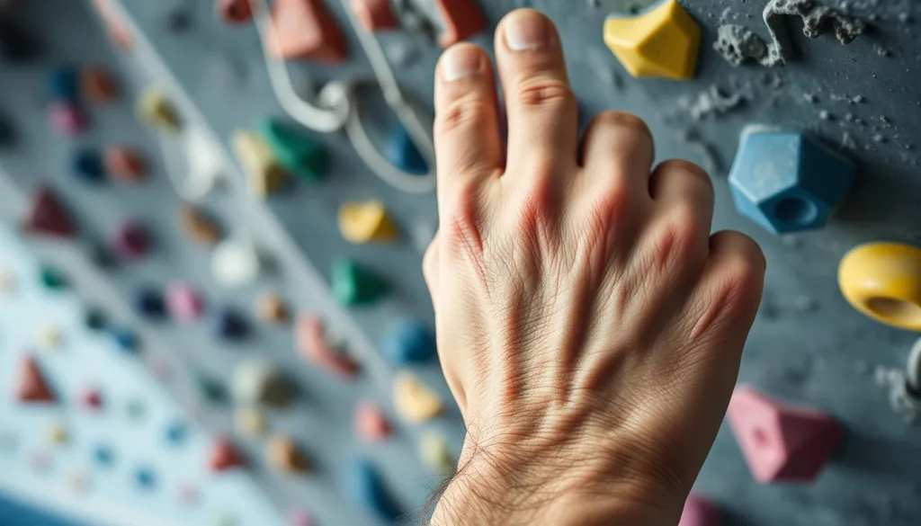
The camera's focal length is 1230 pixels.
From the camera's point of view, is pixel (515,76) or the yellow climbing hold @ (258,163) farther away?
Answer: yellow climbing hold @ (258,163)
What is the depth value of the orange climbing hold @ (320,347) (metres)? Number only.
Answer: 1.89
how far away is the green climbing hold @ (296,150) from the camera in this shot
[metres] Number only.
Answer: 1.65
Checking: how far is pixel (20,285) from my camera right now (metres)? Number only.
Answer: 2.33
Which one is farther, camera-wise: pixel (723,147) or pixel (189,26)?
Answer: pixel (189,26)
